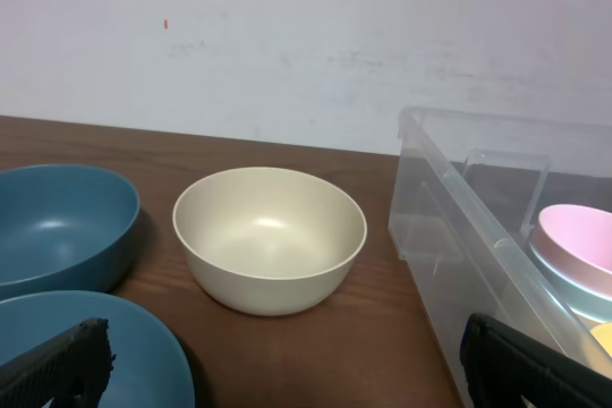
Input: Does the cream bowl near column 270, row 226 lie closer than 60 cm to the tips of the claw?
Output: Yes.
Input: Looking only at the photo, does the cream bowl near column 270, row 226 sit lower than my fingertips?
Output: No.
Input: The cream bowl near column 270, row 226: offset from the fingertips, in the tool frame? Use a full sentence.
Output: Using the gripper's own axes, the move from the fingertips to the cream bowl near column 270, row 226 is 0.010 m to the left, 0.124 m down and 0.278 m forward.
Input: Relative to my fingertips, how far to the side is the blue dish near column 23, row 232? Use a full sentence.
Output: To line the gripper up with the blue dish near column 23, row 232, it needs to move 0.251 m to the left.
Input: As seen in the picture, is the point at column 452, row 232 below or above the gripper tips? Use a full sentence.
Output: In the picture, the point at column 452, row 232 is above the gripper tips.
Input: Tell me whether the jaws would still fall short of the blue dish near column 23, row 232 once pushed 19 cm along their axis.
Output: Yes.
